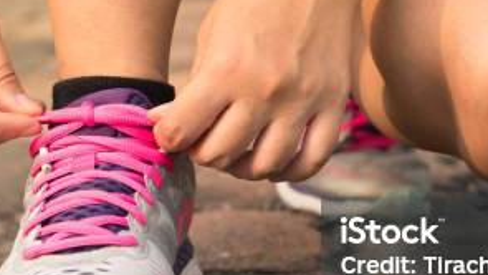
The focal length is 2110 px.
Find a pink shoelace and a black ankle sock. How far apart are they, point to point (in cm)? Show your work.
Pink shoelace: at (91, 173), depth ≈ 104.7 cm
Black ankle sock: at (105, 83), depth ≈ 107.0 cm
Offset across the image ≈ 4.5 cm
Depth offset = 107.0 - 104.7 = 2.3 cm
Straight-line distance = √(offset across the image² + depth offset²) = √(4.5² + 2.3²) = 5.1 cm
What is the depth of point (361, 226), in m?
1.324
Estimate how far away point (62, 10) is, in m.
1.088
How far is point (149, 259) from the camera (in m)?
1.036
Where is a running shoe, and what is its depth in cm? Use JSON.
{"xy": [95, 257], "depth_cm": 102.0}
